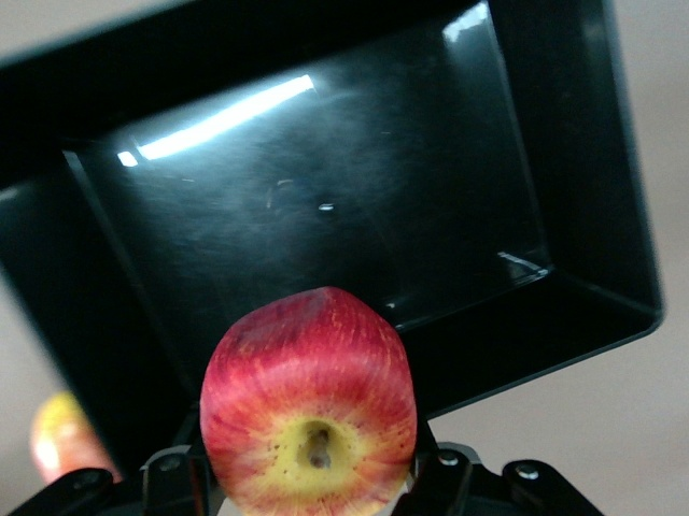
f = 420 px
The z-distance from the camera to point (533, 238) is 0.325 metres.
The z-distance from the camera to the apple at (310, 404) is 0.109 metres.
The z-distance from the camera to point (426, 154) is 0.302 metres.
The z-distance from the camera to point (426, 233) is 0.316 metres.
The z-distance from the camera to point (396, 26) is 0.279 metres.
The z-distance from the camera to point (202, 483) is 0.117 metres.
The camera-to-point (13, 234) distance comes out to 0.206 metres.
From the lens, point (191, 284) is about 0.305 metres away.
